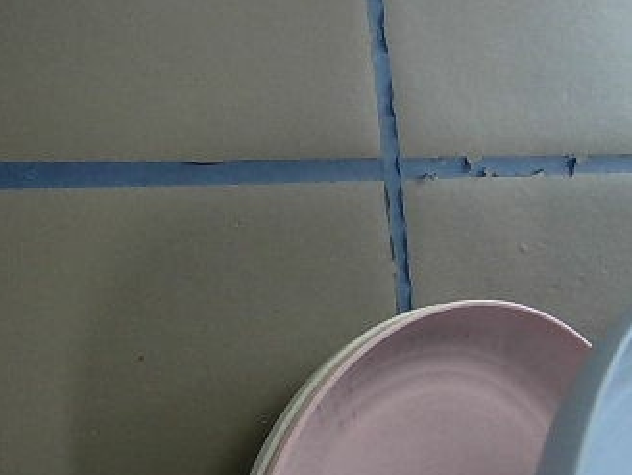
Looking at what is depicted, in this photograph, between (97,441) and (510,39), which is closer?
(97,441)

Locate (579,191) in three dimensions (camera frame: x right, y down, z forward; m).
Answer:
(0.137, -0.024, 0.484)

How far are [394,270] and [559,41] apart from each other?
0.556 feet

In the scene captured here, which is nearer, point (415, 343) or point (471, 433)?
point (415, 343)

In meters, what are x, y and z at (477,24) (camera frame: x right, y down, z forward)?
(0.079, -0.105, 0.450)

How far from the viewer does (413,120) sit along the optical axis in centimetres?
42.0

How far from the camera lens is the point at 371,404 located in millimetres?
373

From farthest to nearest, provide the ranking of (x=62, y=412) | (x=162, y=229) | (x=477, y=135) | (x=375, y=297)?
(x=477, y=135)
(x=375, y=297)
(x=162, y=229)
(x=62, y=412)

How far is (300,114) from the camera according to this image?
382 mm

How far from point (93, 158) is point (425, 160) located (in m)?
0.16

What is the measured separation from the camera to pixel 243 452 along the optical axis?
35.2 cm

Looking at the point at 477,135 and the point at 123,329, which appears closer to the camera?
the point at 123,329

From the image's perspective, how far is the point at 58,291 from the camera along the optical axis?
12.37 inches

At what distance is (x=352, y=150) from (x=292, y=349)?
92 millimetres

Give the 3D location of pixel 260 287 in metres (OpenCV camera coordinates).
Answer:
(-0.023, 0.020, 0.363)

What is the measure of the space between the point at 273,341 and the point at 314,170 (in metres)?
0.08

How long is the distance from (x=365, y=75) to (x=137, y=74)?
11.3 cm

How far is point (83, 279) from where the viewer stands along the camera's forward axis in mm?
320

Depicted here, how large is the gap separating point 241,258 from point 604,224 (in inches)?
8.96

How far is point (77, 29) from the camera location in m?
0.33

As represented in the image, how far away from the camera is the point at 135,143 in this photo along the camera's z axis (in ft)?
1.10

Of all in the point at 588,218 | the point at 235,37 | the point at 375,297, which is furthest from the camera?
the point at 588,218

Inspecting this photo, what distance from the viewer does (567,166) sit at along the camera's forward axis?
479mm
